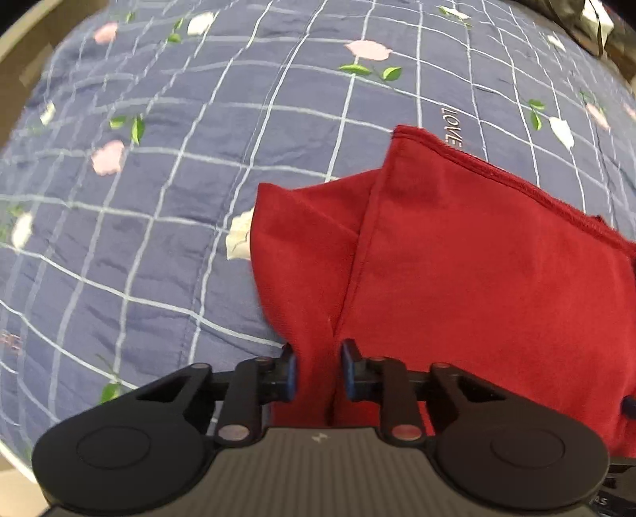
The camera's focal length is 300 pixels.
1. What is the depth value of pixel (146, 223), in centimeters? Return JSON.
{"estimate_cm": 21.8}
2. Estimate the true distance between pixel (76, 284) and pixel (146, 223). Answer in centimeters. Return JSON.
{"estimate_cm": 9.4}
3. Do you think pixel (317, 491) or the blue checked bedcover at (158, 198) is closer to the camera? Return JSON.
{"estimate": "pixel (317, 491)"}
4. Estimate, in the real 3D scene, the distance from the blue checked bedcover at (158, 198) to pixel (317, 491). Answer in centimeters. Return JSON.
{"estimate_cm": 25.2}
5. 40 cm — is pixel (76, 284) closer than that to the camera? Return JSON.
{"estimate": true}
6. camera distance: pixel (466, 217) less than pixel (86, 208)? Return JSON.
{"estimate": true}
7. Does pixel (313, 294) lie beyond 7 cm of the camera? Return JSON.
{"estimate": true}
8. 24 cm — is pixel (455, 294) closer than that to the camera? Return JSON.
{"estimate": true}
